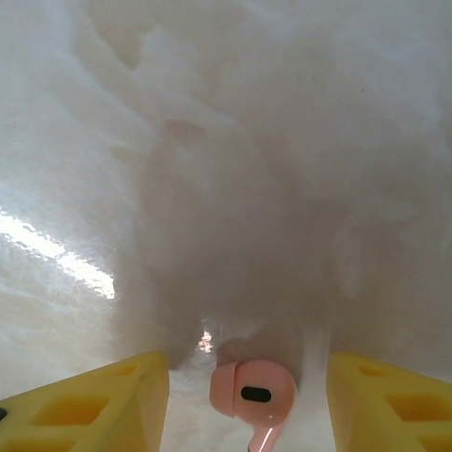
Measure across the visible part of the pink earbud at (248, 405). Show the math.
Actual span ≈ 1.9 cm
Opposite edges: (212, 405), (292, 405)
Apparent span = 292 − 212 = 80 px
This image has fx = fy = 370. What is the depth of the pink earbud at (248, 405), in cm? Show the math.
Depth = focal length × actual span ÷ apparent span = 370 × 1.9 ÷ 80 = 8.8 cm
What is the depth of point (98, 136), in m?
0.078
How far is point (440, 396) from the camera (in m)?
0.068
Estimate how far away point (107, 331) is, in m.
0.094
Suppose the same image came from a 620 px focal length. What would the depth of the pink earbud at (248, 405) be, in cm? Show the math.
Depth = focal length × actual span ÷ apparent span = 620 × 1.9 ÷ 80 = 14.7 cm
